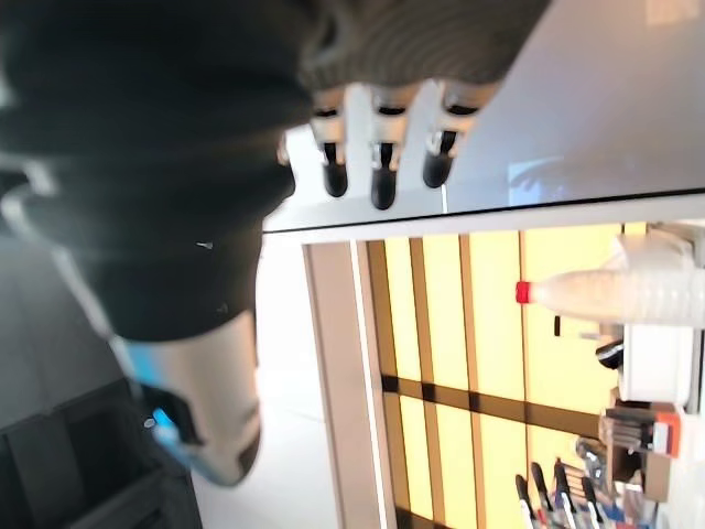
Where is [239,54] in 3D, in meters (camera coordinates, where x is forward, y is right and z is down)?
(0.052, -0.015, -0.034)

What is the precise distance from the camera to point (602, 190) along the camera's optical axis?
0.326 meters

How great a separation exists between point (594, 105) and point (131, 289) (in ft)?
1.331

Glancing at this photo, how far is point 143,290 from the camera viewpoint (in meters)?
0.064

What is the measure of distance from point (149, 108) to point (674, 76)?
41.2 cm

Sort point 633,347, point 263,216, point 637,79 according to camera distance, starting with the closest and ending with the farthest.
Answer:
point 263,216, point 637,79, point 633,347

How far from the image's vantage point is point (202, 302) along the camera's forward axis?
0.223 feet

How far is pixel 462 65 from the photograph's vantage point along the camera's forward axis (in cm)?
8.1

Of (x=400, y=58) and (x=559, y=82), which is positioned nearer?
(x=400, y=58)

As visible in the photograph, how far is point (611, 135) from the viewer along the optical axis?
316mm

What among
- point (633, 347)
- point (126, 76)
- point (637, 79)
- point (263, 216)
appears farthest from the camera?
point (633, 347)

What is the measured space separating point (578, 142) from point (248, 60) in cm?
38.0

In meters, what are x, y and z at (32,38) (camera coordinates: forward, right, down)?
(0.044, -0.040, -0.031)

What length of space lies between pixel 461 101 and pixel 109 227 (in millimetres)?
102

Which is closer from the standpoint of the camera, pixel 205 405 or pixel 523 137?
pixel 205 405

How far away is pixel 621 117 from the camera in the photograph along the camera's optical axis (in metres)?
0.310

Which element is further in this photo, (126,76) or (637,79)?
(637,79)

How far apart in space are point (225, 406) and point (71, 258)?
0.142 ft

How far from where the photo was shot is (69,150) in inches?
2.03

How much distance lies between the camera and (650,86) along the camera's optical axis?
295mm

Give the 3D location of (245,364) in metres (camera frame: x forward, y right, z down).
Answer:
(0.081, -0.022, 0.020)

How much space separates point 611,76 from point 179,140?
1.315 ft

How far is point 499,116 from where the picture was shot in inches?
14.27
